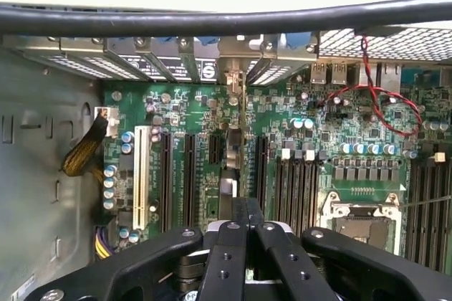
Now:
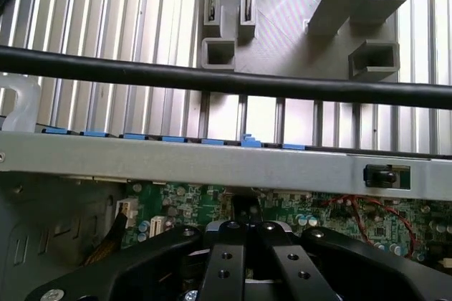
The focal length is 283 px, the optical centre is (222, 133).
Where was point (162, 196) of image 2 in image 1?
[146, 104]
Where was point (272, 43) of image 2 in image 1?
out of view
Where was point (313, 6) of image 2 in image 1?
out of view
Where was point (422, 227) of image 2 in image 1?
[416, 127]
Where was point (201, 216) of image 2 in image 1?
[190, 124]
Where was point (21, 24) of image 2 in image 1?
out of view
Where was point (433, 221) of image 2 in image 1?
[426, 121]
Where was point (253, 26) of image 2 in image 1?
out of view
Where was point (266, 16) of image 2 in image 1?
out of view
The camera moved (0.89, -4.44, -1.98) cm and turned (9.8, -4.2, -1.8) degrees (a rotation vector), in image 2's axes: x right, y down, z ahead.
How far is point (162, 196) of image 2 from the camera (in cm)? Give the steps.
Same point in image 1: (146, 104)
Lens distortion: small
Without the rotation = (146, 104) rotated by (-9.8, 4.2, 1.8) degrees = (168, 151)
Disparity in y = 151 − 196 = -45 px
Pixels from centre = 151 − 133 = 18 px
Depth = (focal length × move down − pixels from centre × move ahead) ÷ disparity = (283 × (-4.44) − 18 × (-1.98)) ÷ (-45) = (-1256.52 − (-35.64)) ÷ (-45) = -1220.88 ÷ (-45) = 27.1 cm
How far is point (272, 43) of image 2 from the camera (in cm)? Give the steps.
Same point in image 1: out of view, so can't triangulate
Estimated depth ≈ 29.5 cm
